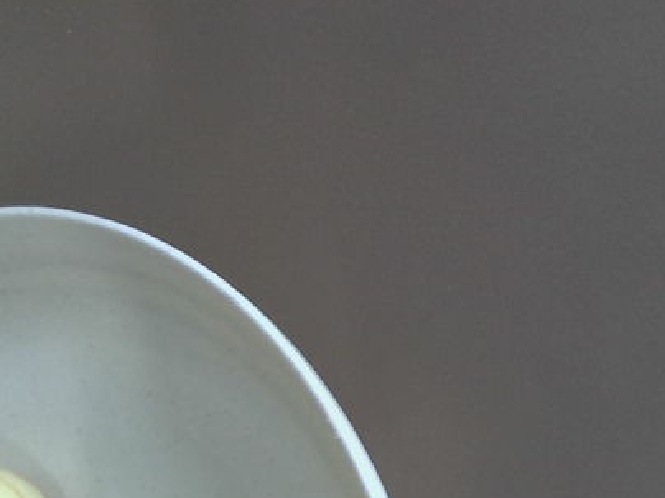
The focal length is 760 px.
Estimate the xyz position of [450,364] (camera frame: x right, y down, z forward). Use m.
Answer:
(0.041, 0.040, 0.262)

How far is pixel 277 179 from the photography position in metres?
0.286

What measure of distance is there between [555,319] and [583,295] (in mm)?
12

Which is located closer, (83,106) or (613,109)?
(613,109)

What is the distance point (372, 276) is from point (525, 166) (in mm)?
65

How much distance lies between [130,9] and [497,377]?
20.1 cm

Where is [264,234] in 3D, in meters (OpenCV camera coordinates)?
(-0.025, -0.005, 0.286)

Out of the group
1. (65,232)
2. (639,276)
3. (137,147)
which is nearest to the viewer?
(65,232)

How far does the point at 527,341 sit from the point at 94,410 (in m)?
0.144

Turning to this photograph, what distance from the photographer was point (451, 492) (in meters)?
0.259

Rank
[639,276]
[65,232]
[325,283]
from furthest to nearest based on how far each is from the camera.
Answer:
1. [325,283]
2. [639,276]
3. [65,232]

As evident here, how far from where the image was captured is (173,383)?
176 millimetres

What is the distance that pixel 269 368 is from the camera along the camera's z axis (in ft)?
0.567

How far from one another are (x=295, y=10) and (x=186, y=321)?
0.503 feet

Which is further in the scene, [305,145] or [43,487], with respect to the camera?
[305,145]

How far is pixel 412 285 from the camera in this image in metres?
0.267

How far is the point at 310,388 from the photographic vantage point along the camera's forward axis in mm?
177

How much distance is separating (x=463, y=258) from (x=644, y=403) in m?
0.076

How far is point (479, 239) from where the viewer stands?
26.1 cm

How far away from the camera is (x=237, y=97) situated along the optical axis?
292 mm

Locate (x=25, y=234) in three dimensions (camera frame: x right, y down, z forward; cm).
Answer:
(-6.9, -0.3, 17.3)

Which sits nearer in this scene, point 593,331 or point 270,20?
point 593,331

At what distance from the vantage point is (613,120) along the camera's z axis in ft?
0.818
